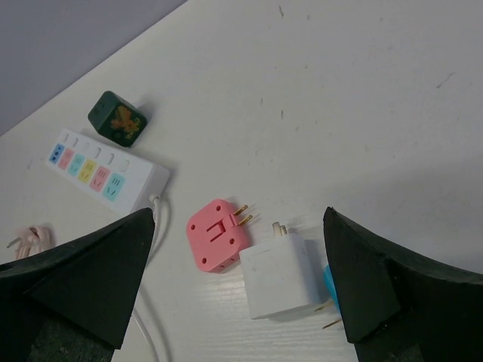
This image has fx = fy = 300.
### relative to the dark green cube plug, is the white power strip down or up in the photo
down

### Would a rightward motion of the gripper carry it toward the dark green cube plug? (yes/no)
no

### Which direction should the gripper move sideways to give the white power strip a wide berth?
right

